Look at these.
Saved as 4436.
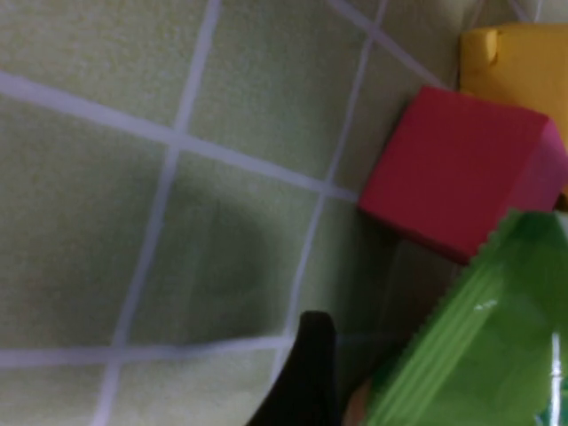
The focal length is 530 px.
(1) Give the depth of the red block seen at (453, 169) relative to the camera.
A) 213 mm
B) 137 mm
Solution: B
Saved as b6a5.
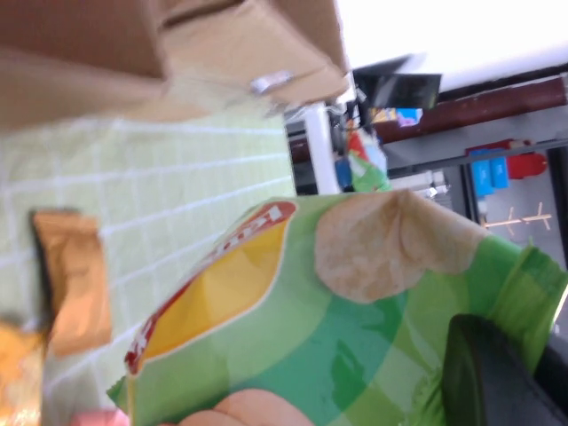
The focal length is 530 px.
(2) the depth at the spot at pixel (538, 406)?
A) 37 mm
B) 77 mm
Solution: B
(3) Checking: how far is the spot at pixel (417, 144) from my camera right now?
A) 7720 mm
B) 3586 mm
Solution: B
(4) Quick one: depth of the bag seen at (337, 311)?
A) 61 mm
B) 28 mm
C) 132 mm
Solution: C
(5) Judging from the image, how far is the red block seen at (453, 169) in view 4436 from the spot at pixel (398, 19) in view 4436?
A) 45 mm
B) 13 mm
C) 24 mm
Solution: A
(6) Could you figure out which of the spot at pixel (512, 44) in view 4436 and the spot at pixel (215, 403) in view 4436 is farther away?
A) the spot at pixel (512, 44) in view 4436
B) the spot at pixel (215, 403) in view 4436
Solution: A
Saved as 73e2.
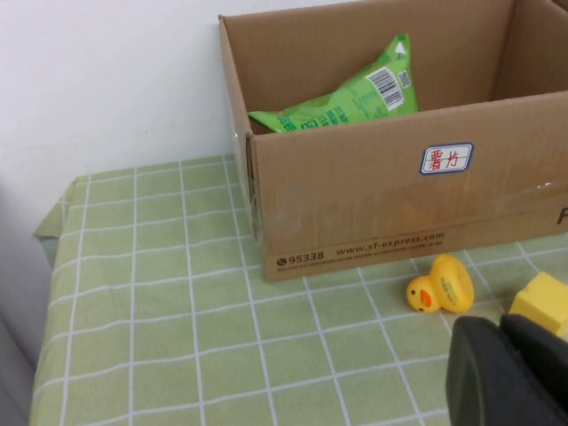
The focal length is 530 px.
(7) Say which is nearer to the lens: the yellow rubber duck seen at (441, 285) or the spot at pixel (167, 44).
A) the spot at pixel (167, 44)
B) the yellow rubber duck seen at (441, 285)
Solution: B
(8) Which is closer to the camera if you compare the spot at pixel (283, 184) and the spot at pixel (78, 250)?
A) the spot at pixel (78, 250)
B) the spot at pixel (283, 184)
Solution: B
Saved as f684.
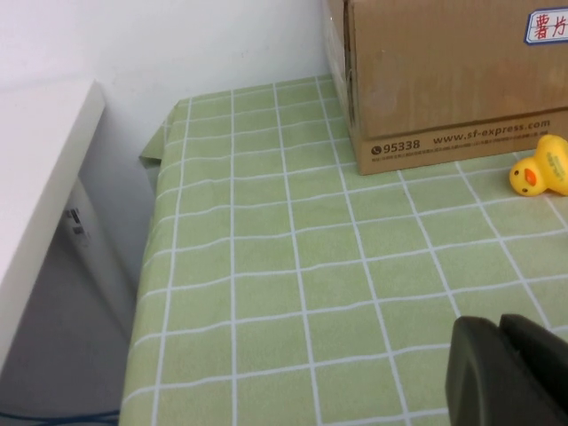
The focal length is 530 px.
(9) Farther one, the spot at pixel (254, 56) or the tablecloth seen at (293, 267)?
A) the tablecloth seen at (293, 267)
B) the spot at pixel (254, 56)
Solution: B
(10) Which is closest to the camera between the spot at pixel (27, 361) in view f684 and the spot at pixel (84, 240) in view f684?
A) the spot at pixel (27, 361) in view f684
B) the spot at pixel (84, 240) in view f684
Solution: B
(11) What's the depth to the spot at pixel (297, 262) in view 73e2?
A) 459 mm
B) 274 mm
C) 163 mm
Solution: A
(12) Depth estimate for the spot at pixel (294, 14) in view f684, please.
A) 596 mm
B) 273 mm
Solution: A
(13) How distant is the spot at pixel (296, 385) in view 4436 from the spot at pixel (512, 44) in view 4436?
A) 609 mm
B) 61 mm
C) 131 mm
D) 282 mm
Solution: C
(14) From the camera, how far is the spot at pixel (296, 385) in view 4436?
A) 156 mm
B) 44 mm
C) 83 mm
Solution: C
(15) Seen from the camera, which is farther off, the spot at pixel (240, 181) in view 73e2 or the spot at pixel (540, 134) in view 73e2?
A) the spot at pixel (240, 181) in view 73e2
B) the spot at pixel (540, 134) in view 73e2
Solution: A
